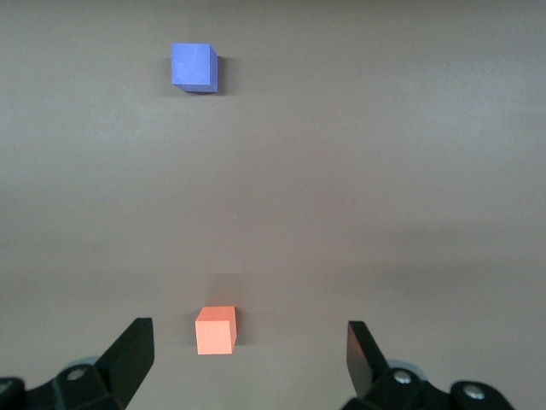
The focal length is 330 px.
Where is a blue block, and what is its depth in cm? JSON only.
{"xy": [194, 61], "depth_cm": 50.4}
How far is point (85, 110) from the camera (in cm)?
57.4
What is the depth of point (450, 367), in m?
0.638
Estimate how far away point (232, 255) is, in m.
0.611
